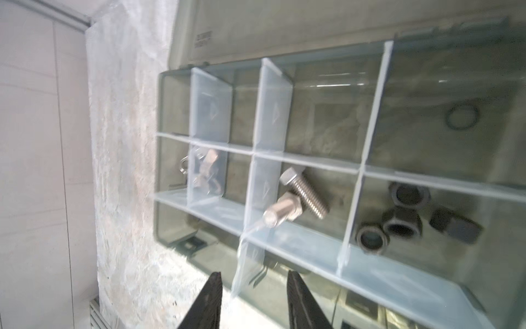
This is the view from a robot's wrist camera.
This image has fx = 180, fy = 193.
Q1. Give three numbers, x, y, z, in millimetres: the position of the black hex nut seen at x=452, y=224 relative to the camera, with axes x forward, y left, z up.
A1. (111, -120, -26)

Q2. Could you work out the 3D offset from the gripper's fingertips to the silver bolt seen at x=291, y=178? Three numbers please, in millimetres, along the camera axes: x forward, y left, z up.
A2. (68, -33, 49)

